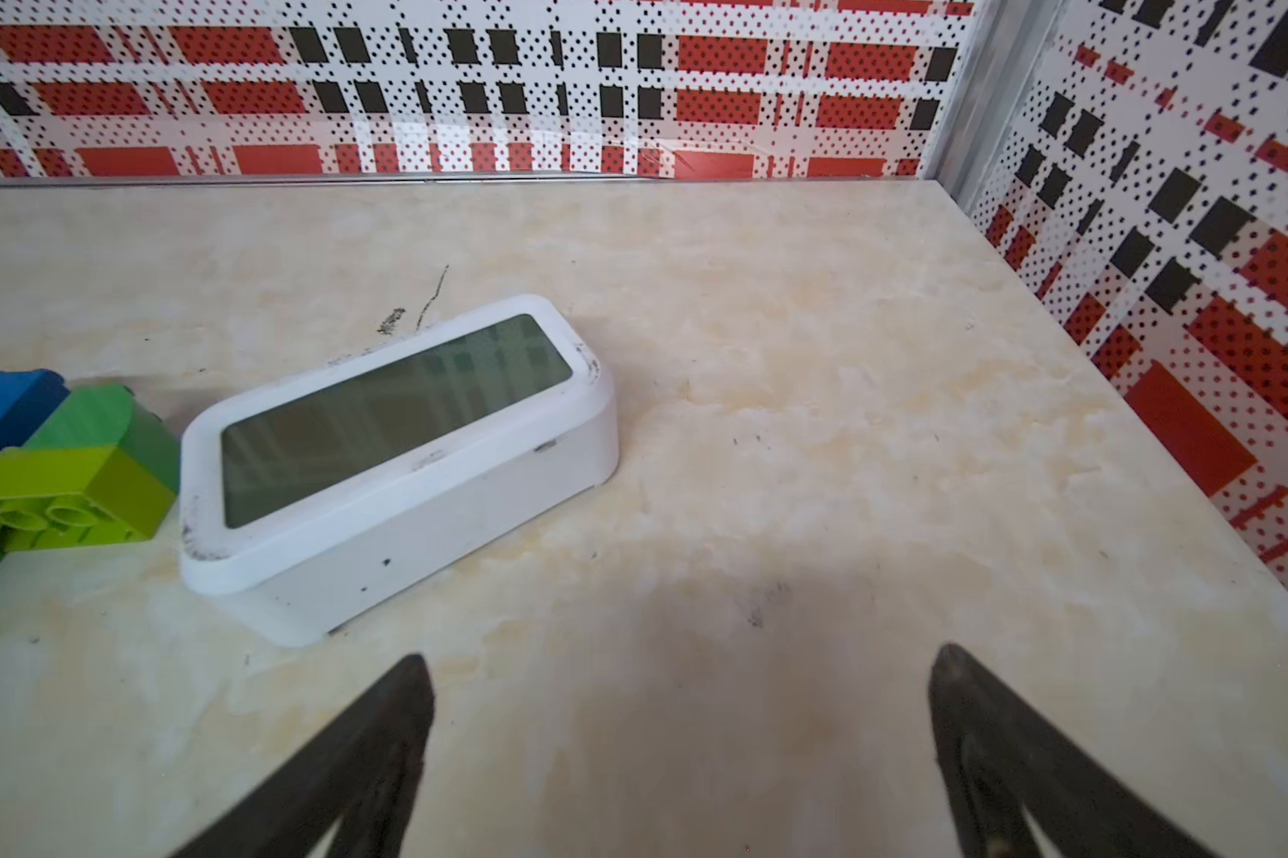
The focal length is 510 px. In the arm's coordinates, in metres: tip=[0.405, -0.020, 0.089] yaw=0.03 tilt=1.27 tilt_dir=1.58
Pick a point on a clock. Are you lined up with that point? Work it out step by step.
Clock: pixel (398, 463)
Where the gripper would land if lowered straight down: (661, 783)
Offset right in the picture: about -0.084 m
Offset up in the picture: about 0.066 m
Picture right, in the arm's axes = (cos(yaw), sin(yaw)) = (cos(0.03), sin(0.03)) = (1.000, 0.030)
Picture up, in the arm's axes = (-sin(yaw), cos(yaw)) = (-0.030, 1.000)
Move = offset right * picture right + offset up * picture up = -0.084 * (1.000, 0.030) + 0.066 * (-0.030, 1.000) = (-0.086, 0.063) m
Target = tip + move = (0.405, -0.020) + (-0.086, 0.063) = (0.319, 0.043) m
Length of the move = sqrt((-0.086)^2 + 0.063^2) = 0.107 m
Lined up (within 0.02 m)? 0.107 >= 0.02, so no
